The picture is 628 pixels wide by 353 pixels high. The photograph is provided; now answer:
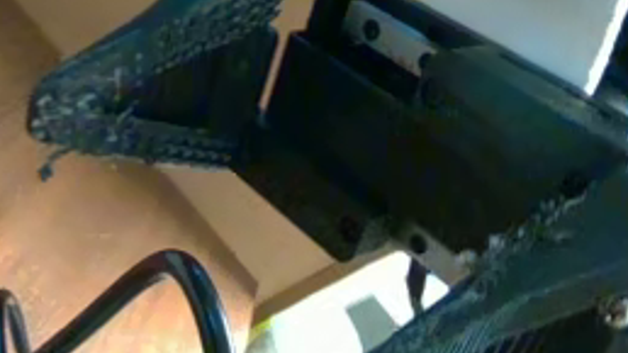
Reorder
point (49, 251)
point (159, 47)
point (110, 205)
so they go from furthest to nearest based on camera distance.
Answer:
point (110, 205)
point (49, 251)
point (159, 47)

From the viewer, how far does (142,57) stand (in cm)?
18.8

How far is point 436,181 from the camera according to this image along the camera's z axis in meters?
0.208

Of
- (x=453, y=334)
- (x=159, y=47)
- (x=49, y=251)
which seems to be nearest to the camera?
(x=453, y=334)

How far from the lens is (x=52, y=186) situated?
785mm

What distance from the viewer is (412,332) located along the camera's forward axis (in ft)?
0.430

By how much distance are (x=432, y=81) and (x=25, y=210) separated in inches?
24.10

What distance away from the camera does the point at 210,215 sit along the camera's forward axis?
3.376 ft

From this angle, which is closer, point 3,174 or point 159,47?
point 159,47

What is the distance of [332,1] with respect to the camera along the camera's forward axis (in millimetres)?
223

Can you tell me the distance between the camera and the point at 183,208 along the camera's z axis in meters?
0.997

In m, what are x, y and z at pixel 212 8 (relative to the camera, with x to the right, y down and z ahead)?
(-0.026, -0.043, 0.199)

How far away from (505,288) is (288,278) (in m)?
0.922

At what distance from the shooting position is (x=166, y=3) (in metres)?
0.195

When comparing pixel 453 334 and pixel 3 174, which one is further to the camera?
pixel 3 174

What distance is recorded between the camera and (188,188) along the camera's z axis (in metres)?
1.020

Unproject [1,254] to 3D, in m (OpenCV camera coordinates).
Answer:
(-0.272, 0.068, 0.666)

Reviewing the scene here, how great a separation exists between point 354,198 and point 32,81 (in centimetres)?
72.9

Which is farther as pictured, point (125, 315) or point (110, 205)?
point (110, 205)

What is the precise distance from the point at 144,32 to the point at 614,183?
108 millimetres

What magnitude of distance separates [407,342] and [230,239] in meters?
0.918

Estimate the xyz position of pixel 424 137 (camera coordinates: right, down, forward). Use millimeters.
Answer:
(27, -10, 205)

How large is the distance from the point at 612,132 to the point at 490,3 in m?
0.050
